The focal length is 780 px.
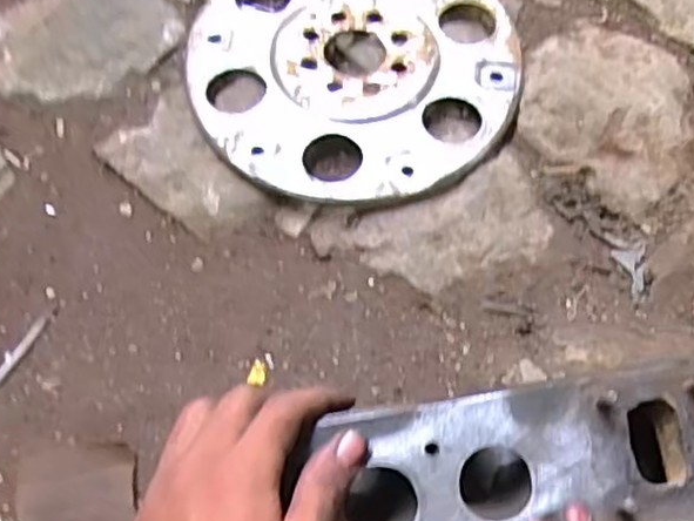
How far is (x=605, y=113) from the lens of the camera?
0.62 meters

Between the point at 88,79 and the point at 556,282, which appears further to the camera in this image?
the point at 88,79

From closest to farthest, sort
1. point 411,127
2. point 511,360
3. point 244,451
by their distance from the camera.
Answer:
point 244,451
point 511,360
point 411,127

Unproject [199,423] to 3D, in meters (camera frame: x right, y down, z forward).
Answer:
(-0.067, 0.075, 0.362)

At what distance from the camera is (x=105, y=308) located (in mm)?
597

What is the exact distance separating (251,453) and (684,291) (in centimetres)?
38.7

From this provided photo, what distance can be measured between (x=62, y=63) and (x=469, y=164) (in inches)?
13.20

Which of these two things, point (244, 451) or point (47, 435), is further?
point (47, 435)

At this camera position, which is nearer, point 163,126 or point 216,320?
point 216,320

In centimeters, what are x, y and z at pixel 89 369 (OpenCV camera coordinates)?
(-18.1, 7.9, 57.6)

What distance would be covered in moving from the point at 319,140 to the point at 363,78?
0.07 metres

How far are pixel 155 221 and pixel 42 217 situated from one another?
3.29 inches

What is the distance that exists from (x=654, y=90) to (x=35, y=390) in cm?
52.8

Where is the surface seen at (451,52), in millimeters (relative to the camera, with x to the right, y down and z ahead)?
(87, -168, 651)

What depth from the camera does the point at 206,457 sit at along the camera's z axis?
333 mm

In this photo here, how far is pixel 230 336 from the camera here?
0.58m

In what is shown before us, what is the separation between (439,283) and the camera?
574 mm

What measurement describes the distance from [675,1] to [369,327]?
16.07 inches

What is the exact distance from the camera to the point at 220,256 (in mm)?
607

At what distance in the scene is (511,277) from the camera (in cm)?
57.8

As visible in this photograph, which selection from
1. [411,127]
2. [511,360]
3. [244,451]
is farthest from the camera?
[411,127]

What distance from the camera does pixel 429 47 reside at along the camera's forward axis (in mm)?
650

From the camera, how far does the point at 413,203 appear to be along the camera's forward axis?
1.989 feet
